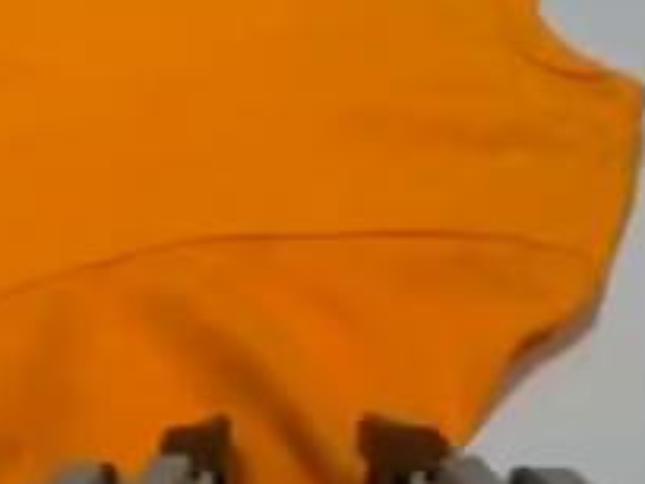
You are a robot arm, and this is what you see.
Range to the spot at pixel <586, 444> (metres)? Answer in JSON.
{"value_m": 0.240}
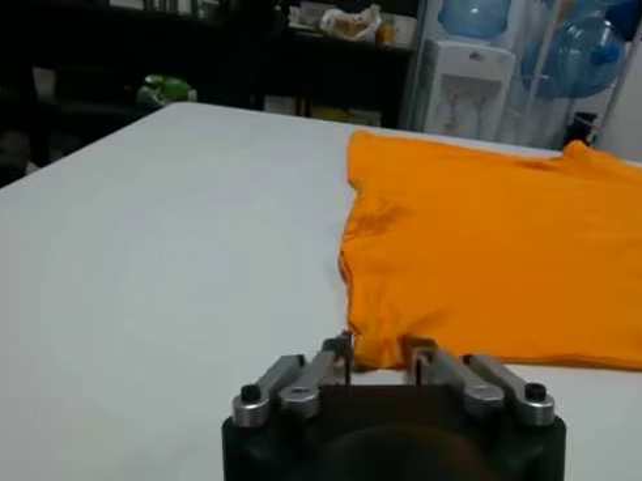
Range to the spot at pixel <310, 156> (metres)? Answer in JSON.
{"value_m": 0.461}
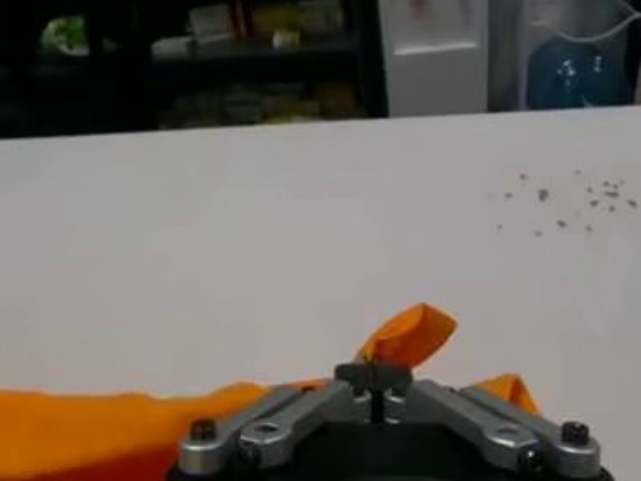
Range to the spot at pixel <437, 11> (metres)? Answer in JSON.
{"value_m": 1.535}
